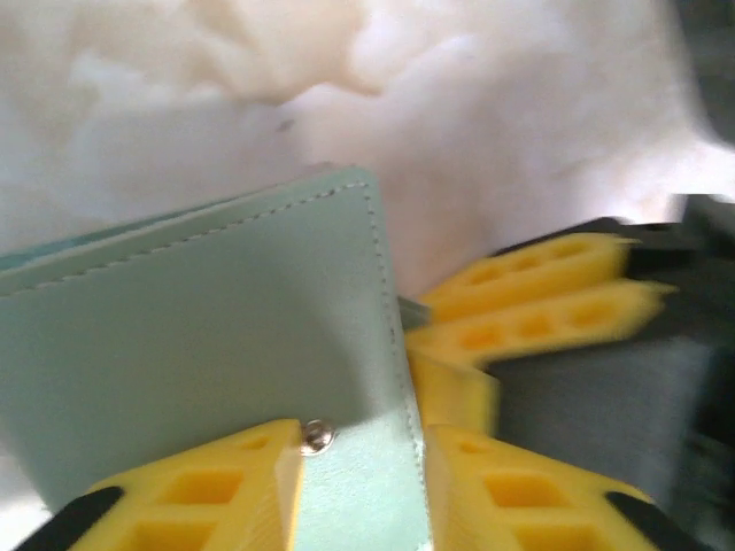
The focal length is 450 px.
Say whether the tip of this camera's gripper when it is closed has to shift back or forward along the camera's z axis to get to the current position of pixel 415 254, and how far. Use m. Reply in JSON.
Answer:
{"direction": "forward", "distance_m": 0.036}

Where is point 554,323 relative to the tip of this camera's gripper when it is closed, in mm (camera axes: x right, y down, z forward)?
(40, -25, 1)

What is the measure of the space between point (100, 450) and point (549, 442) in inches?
3.23

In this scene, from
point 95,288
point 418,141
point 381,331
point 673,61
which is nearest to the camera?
point 95,288

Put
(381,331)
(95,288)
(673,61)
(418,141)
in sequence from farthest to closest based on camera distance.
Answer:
(673,61)
(418,141)
(381,331)
(95,288)

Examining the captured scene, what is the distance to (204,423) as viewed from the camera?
83mm

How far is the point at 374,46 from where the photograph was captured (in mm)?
106

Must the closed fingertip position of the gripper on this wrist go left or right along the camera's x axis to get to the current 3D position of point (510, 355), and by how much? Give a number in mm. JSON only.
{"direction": "right", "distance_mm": 29}

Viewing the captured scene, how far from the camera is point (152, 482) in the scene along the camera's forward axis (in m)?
0.065

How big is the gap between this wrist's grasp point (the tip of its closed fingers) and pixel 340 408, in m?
0.009

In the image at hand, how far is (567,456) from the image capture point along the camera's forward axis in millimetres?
87

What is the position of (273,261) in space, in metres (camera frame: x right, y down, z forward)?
(-0.016, -0.003, 0.082)

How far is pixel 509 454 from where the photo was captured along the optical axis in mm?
75

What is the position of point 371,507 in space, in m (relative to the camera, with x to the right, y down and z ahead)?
(0.003, 0.056, 0.111)

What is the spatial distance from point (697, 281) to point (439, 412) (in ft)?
0.192

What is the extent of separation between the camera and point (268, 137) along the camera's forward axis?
0.097 m

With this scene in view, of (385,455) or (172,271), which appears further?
(385,455)

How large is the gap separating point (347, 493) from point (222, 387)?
44 mm

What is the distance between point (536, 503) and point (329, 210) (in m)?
0.061

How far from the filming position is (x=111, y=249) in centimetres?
7.1

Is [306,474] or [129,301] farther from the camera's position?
[306,474]

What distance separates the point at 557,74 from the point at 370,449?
0.129m

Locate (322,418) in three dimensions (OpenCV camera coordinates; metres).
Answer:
(-0.008, 0.030, 0.096)

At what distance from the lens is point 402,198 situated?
4.81 inches

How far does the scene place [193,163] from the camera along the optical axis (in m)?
0.090

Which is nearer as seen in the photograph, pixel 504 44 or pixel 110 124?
pixel 110 124
